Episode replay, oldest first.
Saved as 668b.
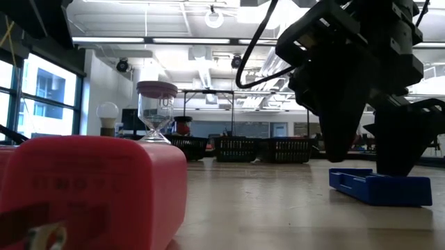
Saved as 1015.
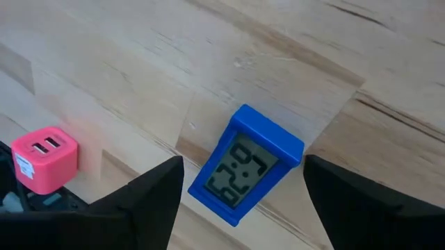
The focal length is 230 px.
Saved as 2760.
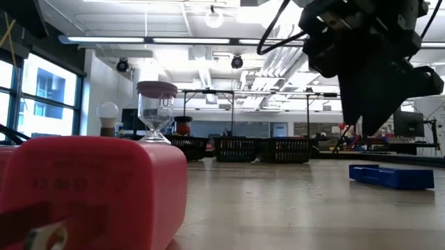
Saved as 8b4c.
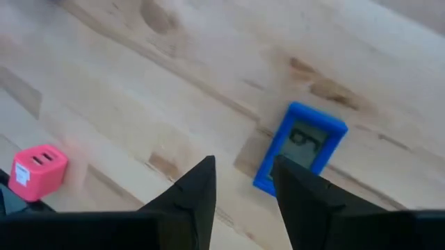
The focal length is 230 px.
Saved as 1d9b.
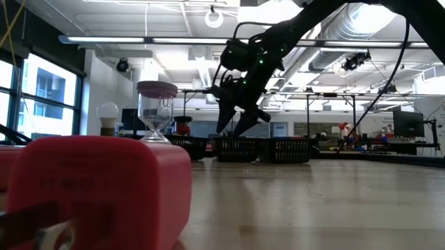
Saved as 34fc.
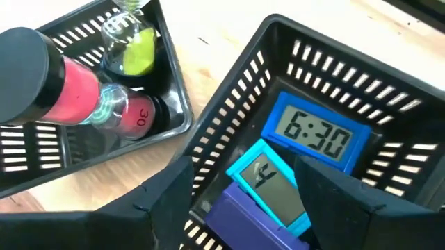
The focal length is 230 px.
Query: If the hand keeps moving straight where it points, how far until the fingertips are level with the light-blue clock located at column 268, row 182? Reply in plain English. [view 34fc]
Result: 3.1 cm more.
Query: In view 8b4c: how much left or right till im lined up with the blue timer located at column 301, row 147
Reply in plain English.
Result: Estimate: 3.9 cm right.
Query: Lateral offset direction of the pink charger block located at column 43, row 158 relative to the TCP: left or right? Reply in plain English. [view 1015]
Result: I'd say left.
